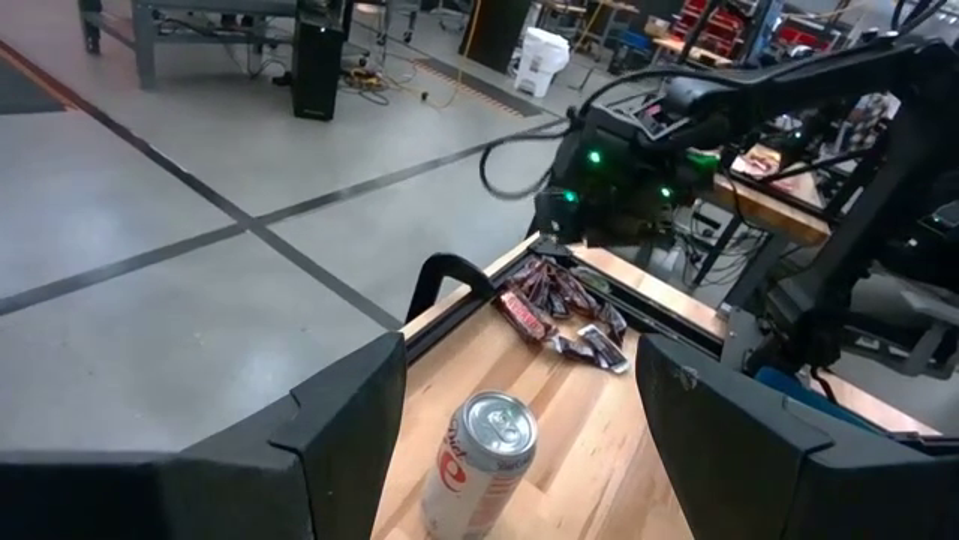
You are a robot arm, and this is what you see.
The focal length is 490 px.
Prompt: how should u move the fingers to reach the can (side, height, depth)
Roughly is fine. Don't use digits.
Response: one centimetre left, sixteen centimetres down, seventeen centimetres forward

